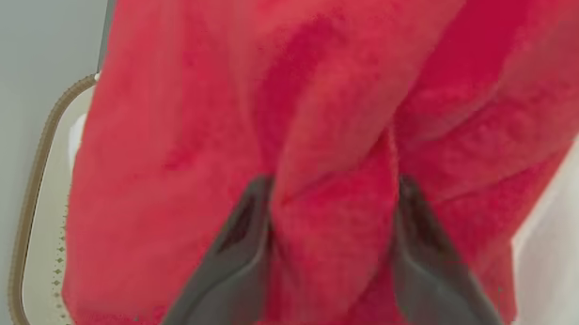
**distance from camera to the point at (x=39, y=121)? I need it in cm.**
around 55.3 cm

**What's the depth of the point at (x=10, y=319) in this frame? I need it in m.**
around 0.512 m

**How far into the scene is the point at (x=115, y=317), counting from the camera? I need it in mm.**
around 115 mm

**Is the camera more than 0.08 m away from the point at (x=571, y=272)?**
yes

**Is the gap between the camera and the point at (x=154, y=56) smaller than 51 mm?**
no

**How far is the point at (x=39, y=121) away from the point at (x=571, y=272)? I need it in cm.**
around 57.7 cm

